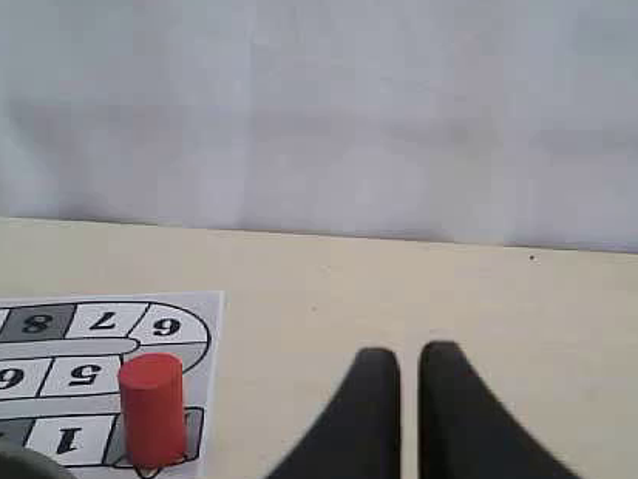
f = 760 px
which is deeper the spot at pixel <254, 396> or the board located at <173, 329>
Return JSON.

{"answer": "board located at <173, 329>"}

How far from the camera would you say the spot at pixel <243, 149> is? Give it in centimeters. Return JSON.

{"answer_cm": 71.5}

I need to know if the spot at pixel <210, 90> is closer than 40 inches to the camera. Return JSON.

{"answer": true}

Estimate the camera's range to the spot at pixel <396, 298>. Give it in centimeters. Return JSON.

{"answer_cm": 62.0}

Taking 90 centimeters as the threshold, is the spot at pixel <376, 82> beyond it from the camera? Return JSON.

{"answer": false}

